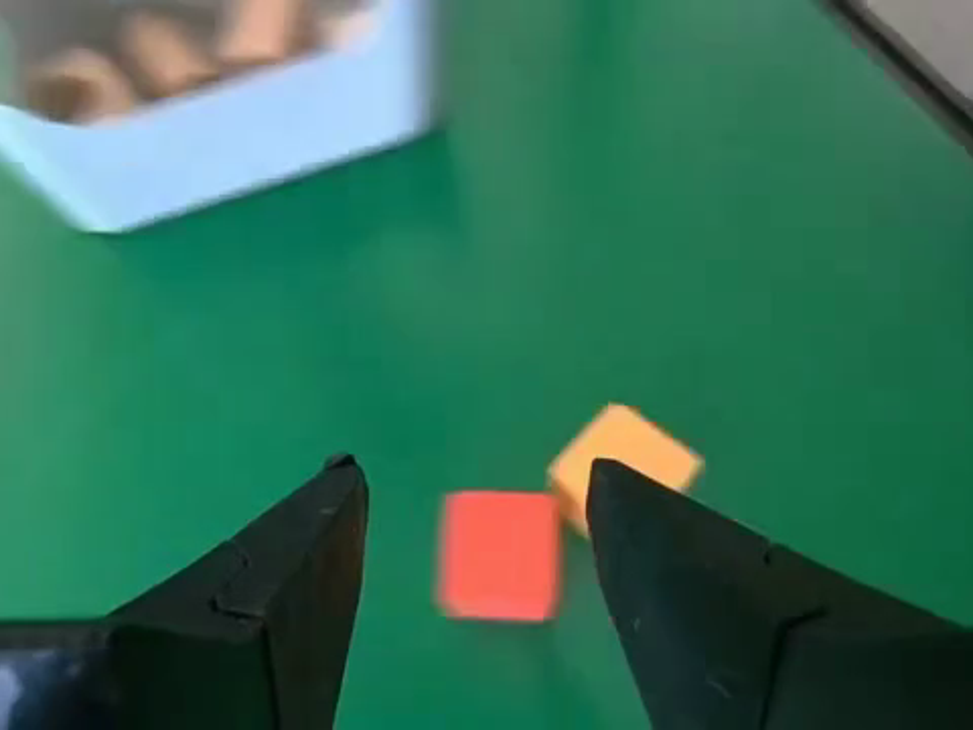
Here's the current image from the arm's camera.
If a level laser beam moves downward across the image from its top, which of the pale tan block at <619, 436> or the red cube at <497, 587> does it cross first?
The pale tan block
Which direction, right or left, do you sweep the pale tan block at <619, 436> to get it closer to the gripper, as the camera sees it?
Left
